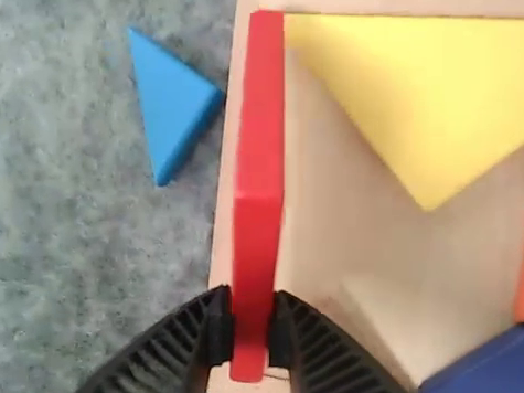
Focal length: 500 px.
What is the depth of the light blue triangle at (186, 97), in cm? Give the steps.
Physical span ≈ 2.6 cm
Opposite edges: (140, 107), (221, 91)
Apparent span = √((221 - 140)² + (107 - 91)²) = 83 px
Depth = focal length · physical span / apparent span = 500 · 2.6 / 83 = 15.7 cm
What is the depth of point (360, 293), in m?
0.144
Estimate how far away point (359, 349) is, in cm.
10.4
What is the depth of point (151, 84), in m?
0.150
